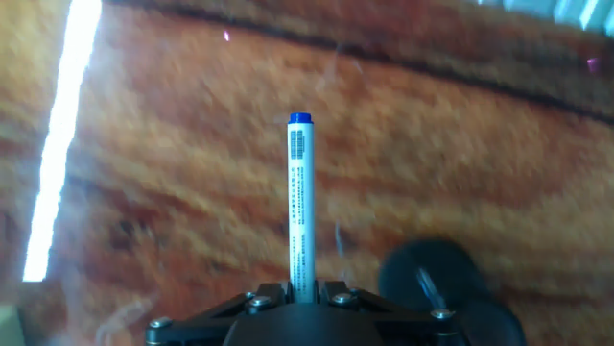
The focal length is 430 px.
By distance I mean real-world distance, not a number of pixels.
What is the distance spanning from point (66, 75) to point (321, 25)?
0.209m

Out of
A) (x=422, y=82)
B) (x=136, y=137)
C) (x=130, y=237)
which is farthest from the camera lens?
(x=130, y=237)

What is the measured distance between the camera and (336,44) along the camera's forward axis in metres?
0.333

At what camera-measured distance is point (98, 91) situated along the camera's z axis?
13.89 inches

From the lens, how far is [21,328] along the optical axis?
16.42 inches

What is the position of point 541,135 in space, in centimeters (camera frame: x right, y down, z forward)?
(18.0, -2.6, 33.9)

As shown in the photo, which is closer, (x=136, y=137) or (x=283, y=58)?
(x=283, y=58)

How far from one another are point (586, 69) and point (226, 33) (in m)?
0.273

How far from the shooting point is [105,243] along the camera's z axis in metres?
0.388

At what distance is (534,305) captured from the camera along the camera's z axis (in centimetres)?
37.5

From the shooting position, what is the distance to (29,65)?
35.0 cm

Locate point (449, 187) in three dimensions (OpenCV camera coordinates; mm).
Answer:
(114, 15, 354)

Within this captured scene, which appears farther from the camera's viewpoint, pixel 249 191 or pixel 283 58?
pixel 249 191

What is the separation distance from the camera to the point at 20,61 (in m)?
0.350

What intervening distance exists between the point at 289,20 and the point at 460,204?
0.200 meters

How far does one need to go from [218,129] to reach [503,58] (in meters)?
0.228

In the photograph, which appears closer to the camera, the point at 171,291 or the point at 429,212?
the point at 429,212

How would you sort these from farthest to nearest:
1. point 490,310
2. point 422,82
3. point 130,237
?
point 130,237 → point 422,82 → point 490,310

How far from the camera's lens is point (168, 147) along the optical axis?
0.361 metres

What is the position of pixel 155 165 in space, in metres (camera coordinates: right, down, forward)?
(-0.130, -0.003, 0.366)

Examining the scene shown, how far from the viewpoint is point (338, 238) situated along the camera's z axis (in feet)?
1.222

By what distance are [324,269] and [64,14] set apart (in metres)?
0.294

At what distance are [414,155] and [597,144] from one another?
13.9cm
